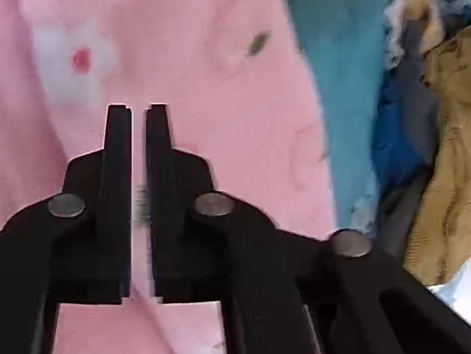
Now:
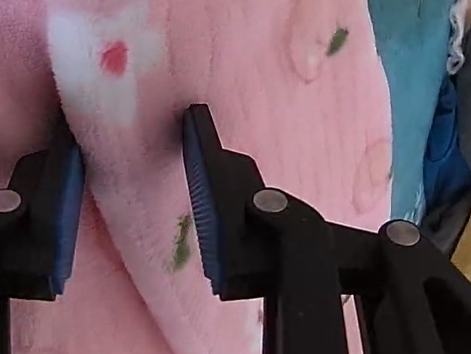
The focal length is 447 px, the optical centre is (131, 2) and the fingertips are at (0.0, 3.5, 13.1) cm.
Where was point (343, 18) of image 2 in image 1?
[261, 25]
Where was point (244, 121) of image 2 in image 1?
[178, 109]
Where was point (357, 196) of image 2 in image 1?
[294, 174]
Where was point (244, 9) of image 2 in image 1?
[175, 23]
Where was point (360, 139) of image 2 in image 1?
[289, 124]
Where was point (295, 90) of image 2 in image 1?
[222, 83]
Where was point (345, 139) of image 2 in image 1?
[274, 124]
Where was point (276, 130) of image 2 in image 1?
[209, 117]
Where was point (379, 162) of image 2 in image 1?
[312, 144]
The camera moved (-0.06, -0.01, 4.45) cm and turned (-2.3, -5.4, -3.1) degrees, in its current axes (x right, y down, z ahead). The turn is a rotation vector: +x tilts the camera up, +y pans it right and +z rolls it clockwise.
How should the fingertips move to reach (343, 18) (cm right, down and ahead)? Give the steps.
Match in image 1: (261, 25)
Lens distortion: too large to triangulate
Depth ~ 17.5 cm
Right of the camera ~ 9.0 cm
Down from the camera ~ 0.7 cm
Offset = (right, down, depth) - fingertips = (9.0, 0.7, 17.5) - (0.0, 3.5, 13.1) = (9.0, -2.8, 4.4) cm
Between the fingers? no
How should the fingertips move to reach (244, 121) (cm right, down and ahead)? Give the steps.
Match in image 1: (178, 109)
Lens distortion: small
With the camera's turn undone = (178, 109) rotated by (2.3, 5.4, 3.1) degrees = (215, 95)
Shift in x = 215 - 244 = -29 px
Pixels from centre = 215 - 131 = 84 px
Depth = (focal length * move right - pixels from centre * move ahead) / shift = (447 * (-0.06) - 84 * 4.45) / (-29) = (-26.82 - 373.8) / (-29) = -400.62 / (-29) = 13.8 cm
Right of the camera ~ 3.7 cm
Down from the camera ~ 3.8 cm
Offset = (right, down, depth) - fingertips = (3.7, 3.8, 13.8) - (0.0, 3.5, 13.1) = (3.7, 0.3, 0.7) cm
Between the fingers? maybe
